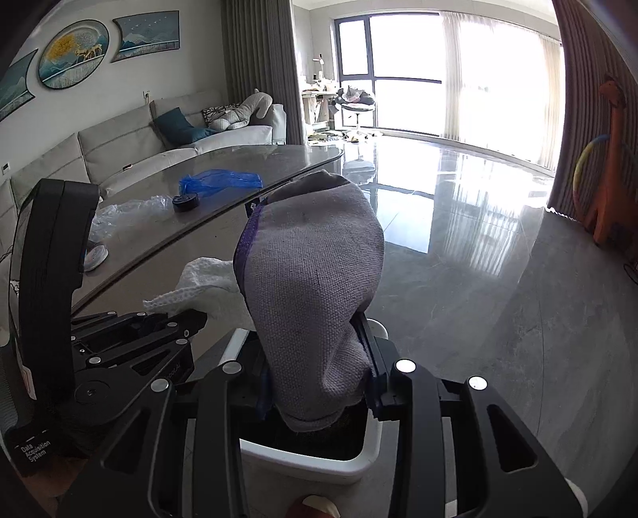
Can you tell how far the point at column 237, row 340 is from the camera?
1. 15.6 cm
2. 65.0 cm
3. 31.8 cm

3

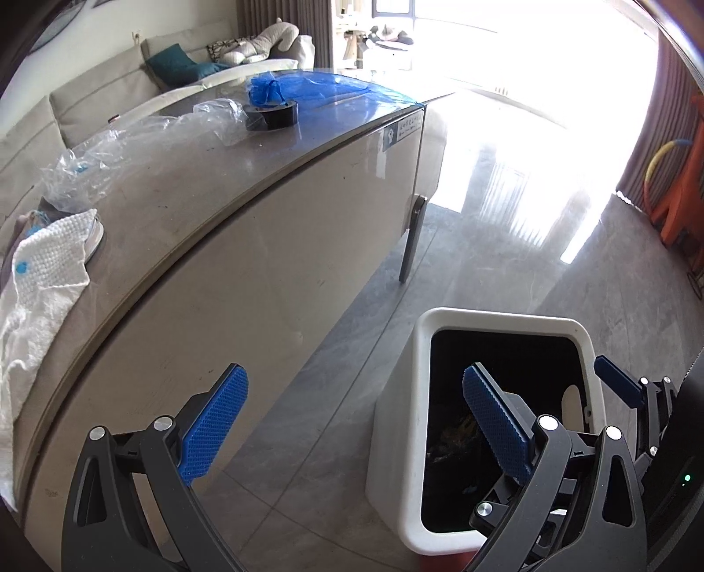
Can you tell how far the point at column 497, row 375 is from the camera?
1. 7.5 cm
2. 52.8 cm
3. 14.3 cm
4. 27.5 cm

4

